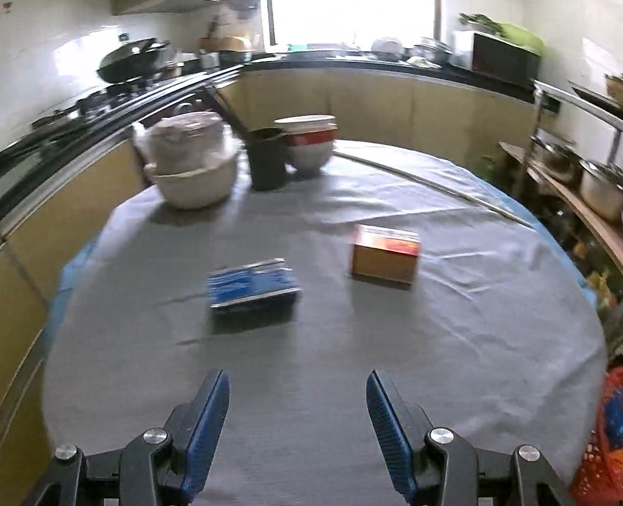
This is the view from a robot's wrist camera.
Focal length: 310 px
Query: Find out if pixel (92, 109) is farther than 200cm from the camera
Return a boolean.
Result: false
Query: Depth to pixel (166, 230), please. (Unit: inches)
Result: around 19in
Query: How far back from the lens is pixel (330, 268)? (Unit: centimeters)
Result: around 40cm
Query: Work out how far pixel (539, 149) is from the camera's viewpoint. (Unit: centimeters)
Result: around 83cm
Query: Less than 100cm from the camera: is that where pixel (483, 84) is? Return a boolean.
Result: false
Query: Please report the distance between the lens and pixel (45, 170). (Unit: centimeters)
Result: around 42cm
